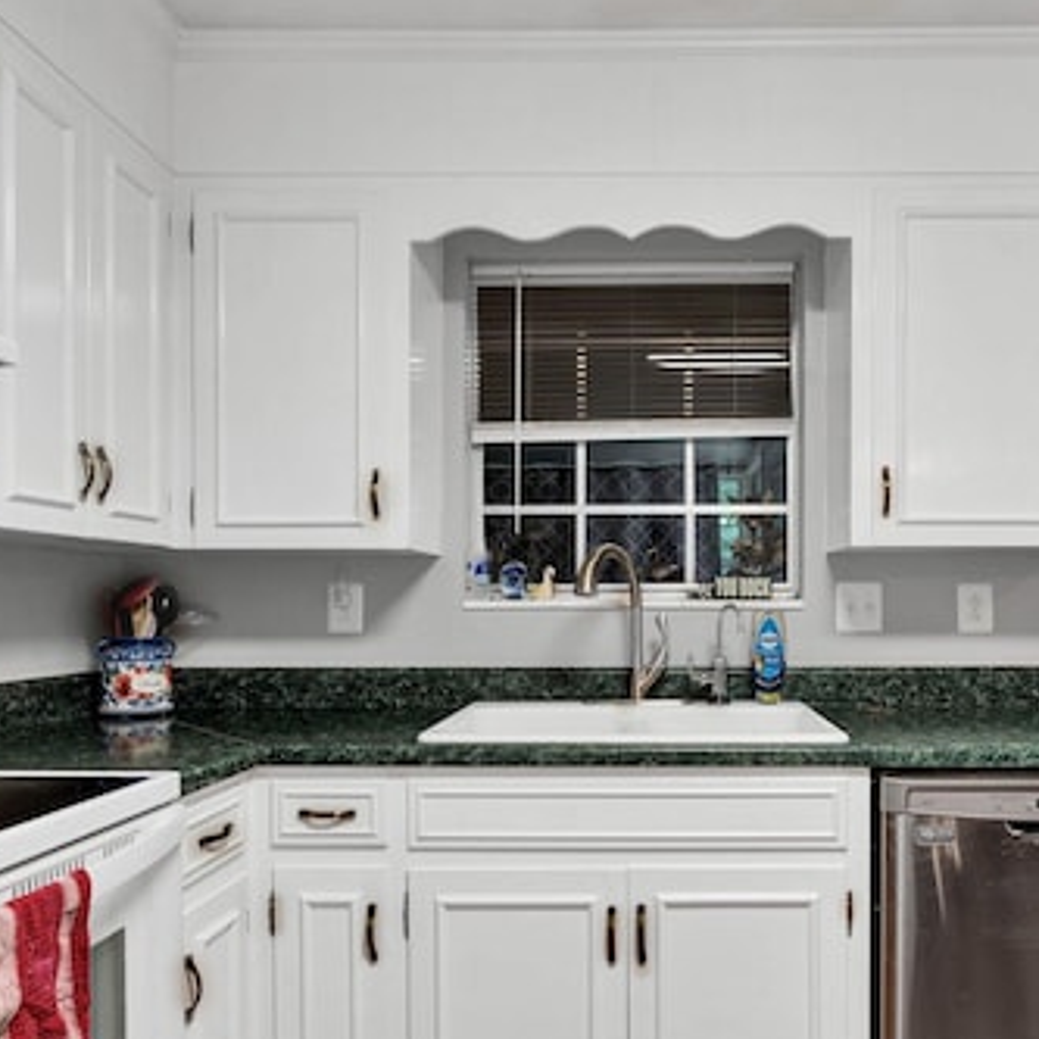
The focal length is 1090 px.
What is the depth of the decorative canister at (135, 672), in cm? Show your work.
Endpoints: (135, 638), (135, 717)
Actual size ≈ 17.1 cm
Size in the image = 717 - 638 = 79 px
Depth = focal length · actual size / size in the image = 1090 · 17.1 / 79 = 235.9 cm
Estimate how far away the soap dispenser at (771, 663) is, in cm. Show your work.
Endpoints: (769, 614), (769, 702)
Actual size ≈ 20.3 cm
Size in the image = 702 - 614 = 88 px
Depth = focal length · actual size / size in the image = 1090 · 20.3 / 88 = 251.4 cm
